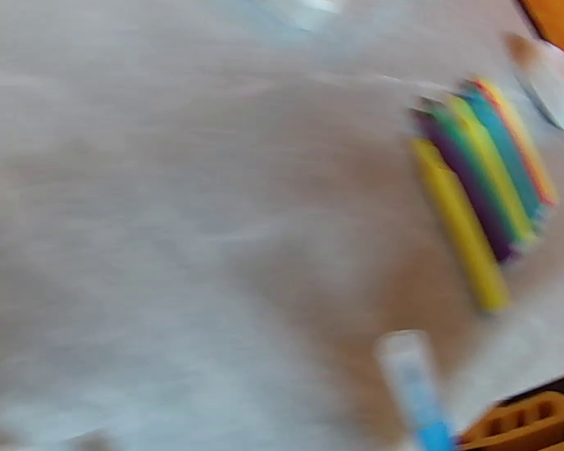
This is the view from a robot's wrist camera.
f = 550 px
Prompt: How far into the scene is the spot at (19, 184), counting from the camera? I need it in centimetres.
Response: 19.7 centimetres

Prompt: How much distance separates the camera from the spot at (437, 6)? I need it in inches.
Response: 18.1 inches

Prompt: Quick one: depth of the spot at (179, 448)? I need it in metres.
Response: 0.198 metres

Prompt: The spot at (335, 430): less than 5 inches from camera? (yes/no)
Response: No

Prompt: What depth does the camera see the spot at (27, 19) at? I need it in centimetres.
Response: 22.4 centimetres

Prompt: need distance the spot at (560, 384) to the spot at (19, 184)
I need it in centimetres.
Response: 23.8 centimetres

